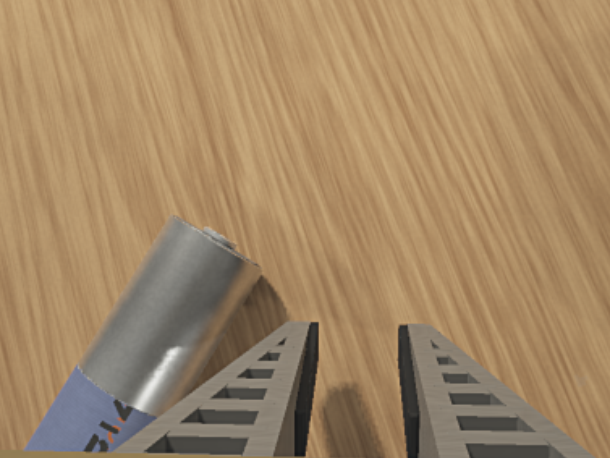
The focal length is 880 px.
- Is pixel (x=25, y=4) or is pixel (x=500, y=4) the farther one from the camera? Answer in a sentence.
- Measured from the camera, the farther of pixel (x=25, y=4) and pixel (x=500, y=4) is pixel (x=25, y=4).
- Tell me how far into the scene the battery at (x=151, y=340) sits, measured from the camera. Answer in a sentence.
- The picture puts the battery at (x=151, y=340) at a depth of 160 millimeters.
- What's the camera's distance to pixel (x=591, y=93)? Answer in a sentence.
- The distance from the camera to pixel (x=591, y=93) is 168 millimeters.
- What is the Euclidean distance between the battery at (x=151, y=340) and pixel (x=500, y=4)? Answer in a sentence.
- As the crow flies, the battery at (x=151, y=340) to pixel (x=500, y=4) is 96 millimeters.
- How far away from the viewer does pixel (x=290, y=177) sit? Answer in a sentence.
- Pixel (x=290, y=177) has a depth from the camera of 182 millimeters.
